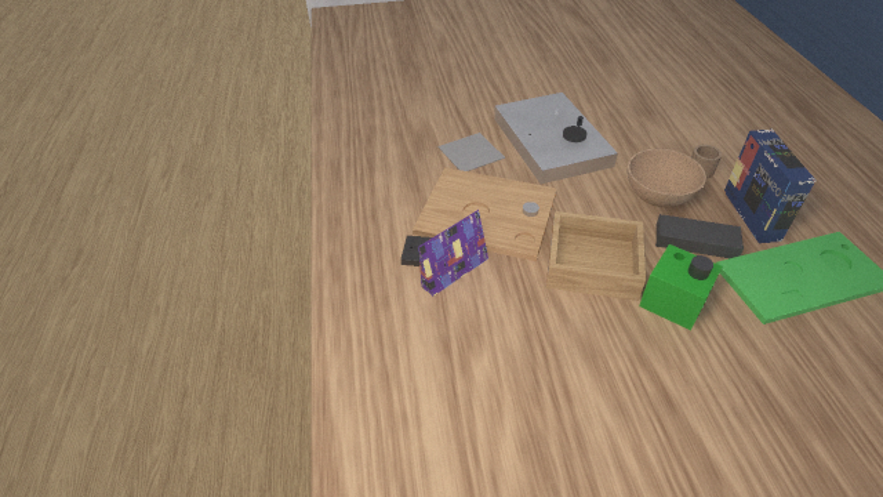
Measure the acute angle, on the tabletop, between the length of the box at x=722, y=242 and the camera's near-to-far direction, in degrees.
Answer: About 74 degrees
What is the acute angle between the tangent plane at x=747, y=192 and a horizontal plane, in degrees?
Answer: About 90 degrees
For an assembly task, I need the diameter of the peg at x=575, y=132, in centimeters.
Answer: About 4.3cm
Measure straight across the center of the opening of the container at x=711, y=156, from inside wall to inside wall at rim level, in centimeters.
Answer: About 3.6cm
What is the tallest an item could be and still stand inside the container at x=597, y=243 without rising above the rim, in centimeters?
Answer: About 3.6cm
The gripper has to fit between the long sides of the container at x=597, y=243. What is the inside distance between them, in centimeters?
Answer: About 10.1cm
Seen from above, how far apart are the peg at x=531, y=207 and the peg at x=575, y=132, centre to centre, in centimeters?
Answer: About 20.5cm
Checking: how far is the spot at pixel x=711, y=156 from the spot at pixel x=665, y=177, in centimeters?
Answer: About 10.0cm
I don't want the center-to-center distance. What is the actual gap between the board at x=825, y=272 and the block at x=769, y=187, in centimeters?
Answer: About 1.5cm
